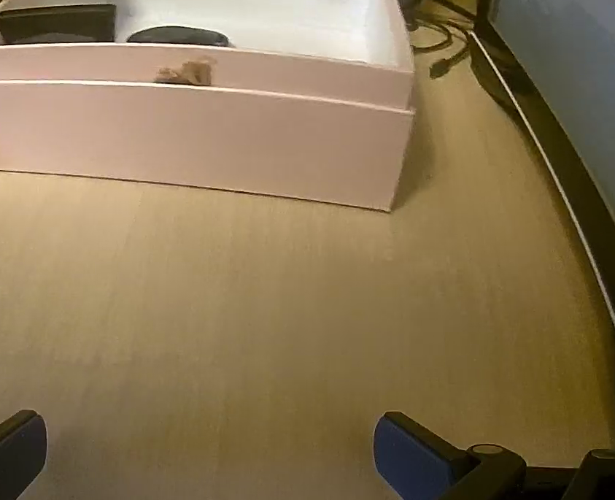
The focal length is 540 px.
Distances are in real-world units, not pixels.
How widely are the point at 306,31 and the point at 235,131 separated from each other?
0.629 feet

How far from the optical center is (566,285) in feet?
0.742

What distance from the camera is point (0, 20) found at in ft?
0.679

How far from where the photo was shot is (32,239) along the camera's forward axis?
0.206 metres

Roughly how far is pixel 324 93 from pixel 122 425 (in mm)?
138

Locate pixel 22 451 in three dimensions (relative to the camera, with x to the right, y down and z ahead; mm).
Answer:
(-59, 42, 97)

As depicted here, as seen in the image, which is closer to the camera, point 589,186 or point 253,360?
point 253,360

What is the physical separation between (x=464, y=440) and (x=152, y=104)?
16.9 centimetres

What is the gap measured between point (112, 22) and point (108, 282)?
11.9 centimetres

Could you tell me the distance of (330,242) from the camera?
8.81 inches

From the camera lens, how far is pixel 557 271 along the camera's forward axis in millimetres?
231

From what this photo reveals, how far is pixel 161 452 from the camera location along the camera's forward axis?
15.2cm

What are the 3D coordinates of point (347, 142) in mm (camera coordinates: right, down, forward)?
(17, -42, 215)

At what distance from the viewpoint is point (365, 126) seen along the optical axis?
209 millimetres

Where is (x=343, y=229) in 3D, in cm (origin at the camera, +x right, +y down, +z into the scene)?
(1.5, -0.9, 23.0)

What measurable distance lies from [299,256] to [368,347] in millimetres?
48

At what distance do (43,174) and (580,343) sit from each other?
25.1 cm

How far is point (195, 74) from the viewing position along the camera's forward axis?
0.198 meters

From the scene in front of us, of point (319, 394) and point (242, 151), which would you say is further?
point (242, 151)

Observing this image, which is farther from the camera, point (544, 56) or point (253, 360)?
point (544, 56)

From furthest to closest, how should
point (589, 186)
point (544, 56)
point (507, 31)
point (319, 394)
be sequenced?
point (507, 31)
point (544, 56)
point (589, 186)
point (319, 394)

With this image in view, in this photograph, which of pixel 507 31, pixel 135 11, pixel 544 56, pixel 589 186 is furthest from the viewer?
pixel 135 11

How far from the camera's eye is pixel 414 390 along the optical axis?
17.9 cm
